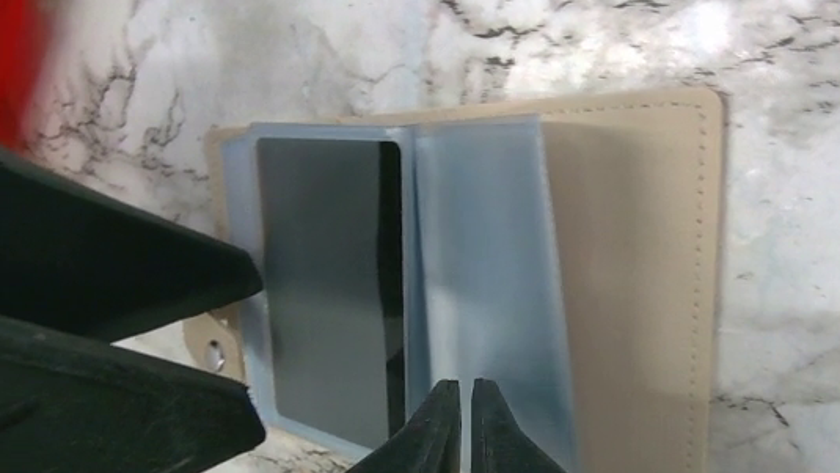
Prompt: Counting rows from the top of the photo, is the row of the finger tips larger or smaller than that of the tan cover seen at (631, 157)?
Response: Larger.

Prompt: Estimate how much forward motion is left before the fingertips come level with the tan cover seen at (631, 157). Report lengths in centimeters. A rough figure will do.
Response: 3

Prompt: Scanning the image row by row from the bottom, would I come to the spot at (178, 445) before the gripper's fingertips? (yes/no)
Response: Yes.

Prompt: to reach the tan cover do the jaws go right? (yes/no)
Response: Yes.

